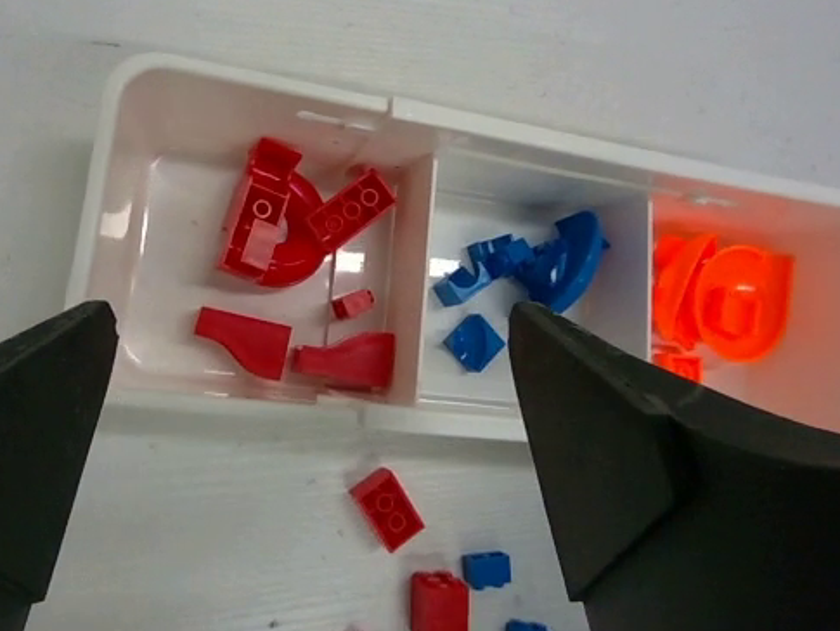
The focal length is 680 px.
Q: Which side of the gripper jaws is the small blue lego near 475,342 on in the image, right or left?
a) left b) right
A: b
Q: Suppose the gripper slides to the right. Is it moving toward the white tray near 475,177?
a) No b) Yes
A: b
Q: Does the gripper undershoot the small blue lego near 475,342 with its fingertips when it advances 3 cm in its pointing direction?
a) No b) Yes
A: b
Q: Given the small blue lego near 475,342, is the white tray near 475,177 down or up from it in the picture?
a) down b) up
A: b
